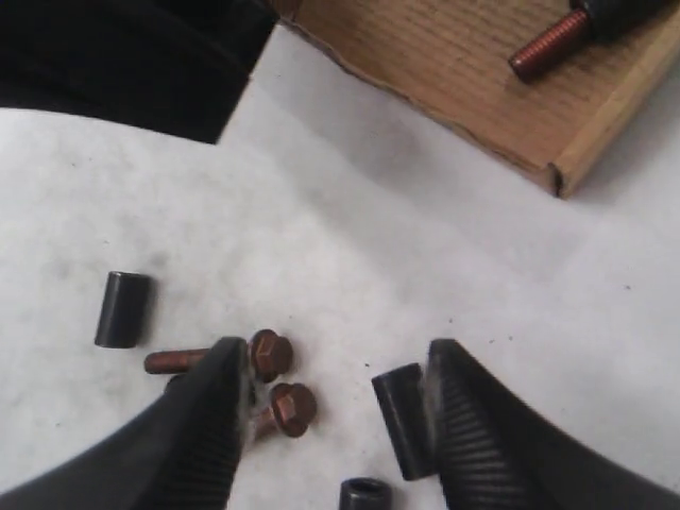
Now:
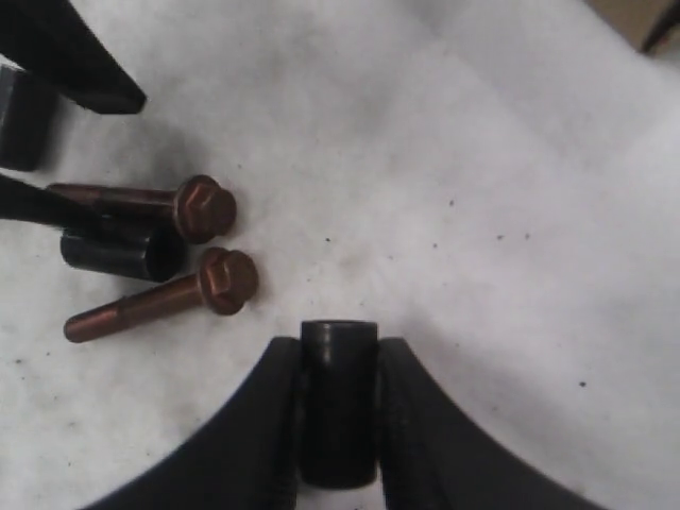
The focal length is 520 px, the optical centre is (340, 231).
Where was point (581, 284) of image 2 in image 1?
[558, 369]
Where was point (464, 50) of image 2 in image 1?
[437, 212]
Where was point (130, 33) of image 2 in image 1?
[200, 233]
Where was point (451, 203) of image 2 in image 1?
[450, 321]
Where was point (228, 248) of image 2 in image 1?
[291, 382]
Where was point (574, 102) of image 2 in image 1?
[520, 237]
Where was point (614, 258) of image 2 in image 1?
[577, 345]
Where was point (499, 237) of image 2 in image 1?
[491, 341]
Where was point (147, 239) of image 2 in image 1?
hidden
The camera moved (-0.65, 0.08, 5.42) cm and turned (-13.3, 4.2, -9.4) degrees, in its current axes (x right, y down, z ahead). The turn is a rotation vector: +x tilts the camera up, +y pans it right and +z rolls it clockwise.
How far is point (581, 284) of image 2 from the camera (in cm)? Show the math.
In image 1: (558, 369)
Lens distortion: small
With the camera's turn undone = (558, 369) rotated by (13.3, -4.2, 9.4) degrees = (493, 272)
Disparity in x = 493 − 581 = -88 px
Pixels from centre = 493 − 340 = 153 px
Depth = (focal length × move right − pixels from centre × move ahead) ÷ disparity = (520 × (-0.65) − 153 × 5.42) ÷ (-88) = (-338 − 829.26) ÷ (-88) = -1167.26 ÷ (-88) = 13.3 cm
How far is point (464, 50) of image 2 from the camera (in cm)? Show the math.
In image 1: (437, 212)
Lens distortion: small
With the camera's turn undone = (437, 212) rotated by (13.3, -4.2, 9.4) degrees = (412, 103)
Disparity in y = 103 − 50 = 53 px
Pixels from centre = 103 − 231 = -128 px
Depth = (focal length × move down − pixels from centre × move ahead) ÷ disparity = (520 × 0.08 − (-128) × 5.42) ÷ 53 = (41.6 − (-693.76)) ÷ 53 = 735.36 ÷ 53 = 13.9 cm
